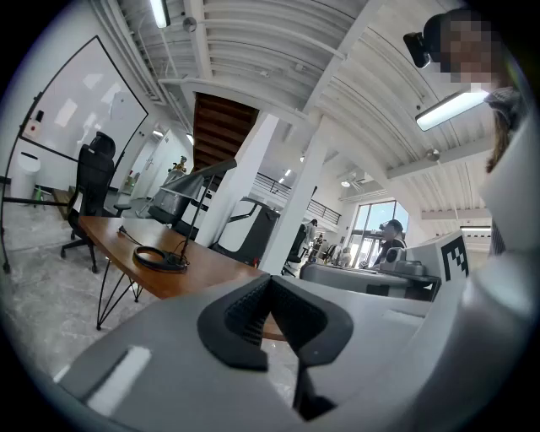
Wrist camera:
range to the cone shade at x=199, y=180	46 centimetres
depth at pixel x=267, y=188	705 centimetres
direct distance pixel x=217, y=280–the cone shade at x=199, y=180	45 centimetres
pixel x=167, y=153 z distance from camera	300 centimetres
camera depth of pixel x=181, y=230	201 centimetres
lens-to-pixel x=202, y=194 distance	214 centimetres
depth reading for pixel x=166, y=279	34 centimetres
